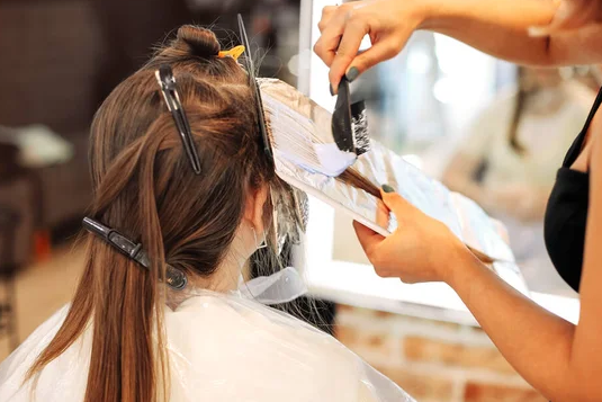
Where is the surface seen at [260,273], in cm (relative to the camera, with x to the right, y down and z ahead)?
(-8, 15, 123)

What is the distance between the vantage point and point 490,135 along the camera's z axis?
1.73 metres

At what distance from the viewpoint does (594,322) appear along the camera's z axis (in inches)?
22.6

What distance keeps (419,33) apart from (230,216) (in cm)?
109

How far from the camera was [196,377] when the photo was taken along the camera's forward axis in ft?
2.65

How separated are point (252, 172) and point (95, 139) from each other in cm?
23

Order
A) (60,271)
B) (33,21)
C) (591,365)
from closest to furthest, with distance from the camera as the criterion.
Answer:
(591,365) < (33,21) < (60,271)

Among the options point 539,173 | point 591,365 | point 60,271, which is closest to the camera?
point 591,365

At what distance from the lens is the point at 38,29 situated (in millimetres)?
2072

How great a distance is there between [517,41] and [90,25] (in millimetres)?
1506

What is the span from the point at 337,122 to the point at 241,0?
1.30m

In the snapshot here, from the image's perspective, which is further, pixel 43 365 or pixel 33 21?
pixel 33 21

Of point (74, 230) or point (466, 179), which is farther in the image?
point (74, 230)

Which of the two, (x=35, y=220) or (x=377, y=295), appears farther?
(x=35, y=220)

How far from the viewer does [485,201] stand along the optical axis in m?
1.75

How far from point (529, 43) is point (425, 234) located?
0.51 m

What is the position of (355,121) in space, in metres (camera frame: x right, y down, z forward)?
(0.07, -0.10, 0.75)

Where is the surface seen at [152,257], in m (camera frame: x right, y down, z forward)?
(-0.19, 0.07, 0.78)

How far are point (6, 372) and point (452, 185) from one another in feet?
4.17

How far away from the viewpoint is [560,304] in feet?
5.27

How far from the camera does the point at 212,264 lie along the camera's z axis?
901 millimetres

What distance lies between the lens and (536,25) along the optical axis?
104 centimetres

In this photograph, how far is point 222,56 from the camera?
90 centimetres
